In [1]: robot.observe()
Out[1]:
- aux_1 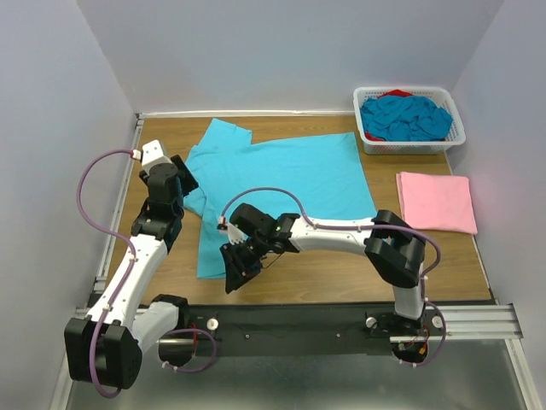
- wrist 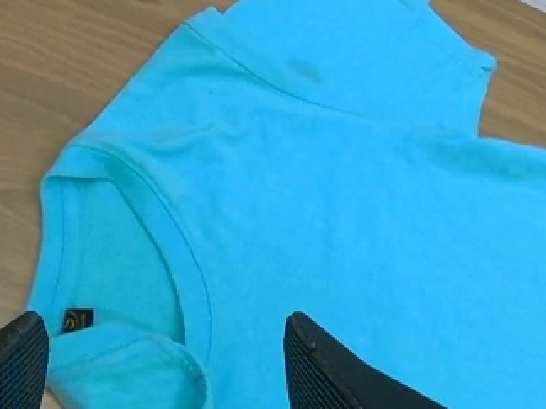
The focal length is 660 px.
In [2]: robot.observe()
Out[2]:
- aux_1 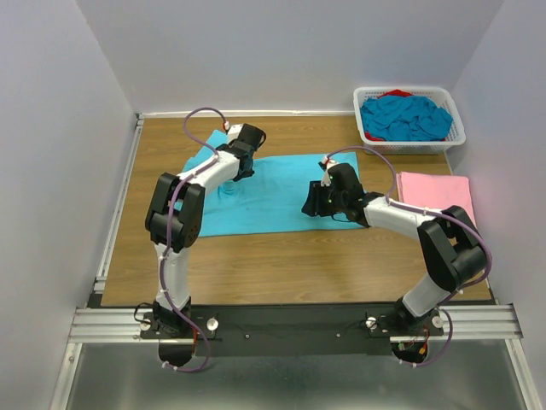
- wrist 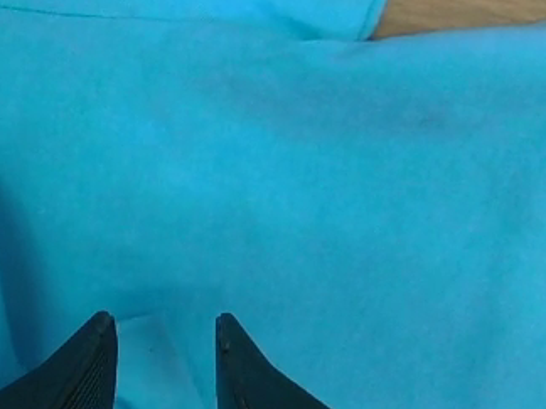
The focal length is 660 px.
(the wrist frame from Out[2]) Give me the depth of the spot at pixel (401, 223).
Maybe 182 mm.
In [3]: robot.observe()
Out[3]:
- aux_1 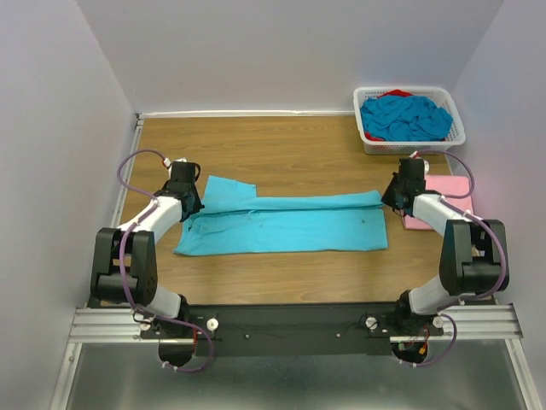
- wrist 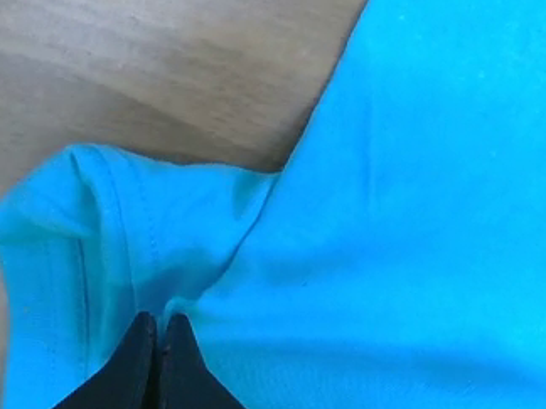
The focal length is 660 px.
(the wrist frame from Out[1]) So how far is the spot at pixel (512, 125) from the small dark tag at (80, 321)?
Just about 332 mm.
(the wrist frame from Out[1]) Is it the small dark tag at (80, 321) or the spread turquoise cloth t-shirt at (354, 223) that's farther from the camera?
The spread turquoise cloth t-shirt is further away.
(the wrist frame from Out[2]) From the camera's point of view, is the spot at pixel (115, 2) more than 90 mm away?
Yes.
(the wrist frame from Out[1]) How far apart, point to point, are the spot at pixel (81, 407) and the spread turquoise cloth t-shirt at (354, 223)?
Straight line: 198 mm.
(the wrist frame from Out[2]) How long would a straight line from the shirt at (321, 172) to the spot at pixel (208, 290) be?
Close to 44 mm.
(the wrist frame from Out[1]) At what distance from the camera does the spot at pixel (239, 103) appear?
415 mm or so.
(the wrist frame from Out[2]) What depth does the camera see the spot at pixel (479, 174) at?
Maybe 181 mm.
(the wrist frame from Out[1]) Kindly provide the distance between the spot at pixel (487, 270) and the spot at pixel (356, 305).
I'd say 98 mm.
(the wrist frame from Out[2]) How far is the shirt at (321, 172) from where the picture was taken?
Looks like 179 mm.
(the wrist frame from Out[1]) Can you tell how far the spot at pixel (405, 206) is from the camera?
Looks like 429 mm.
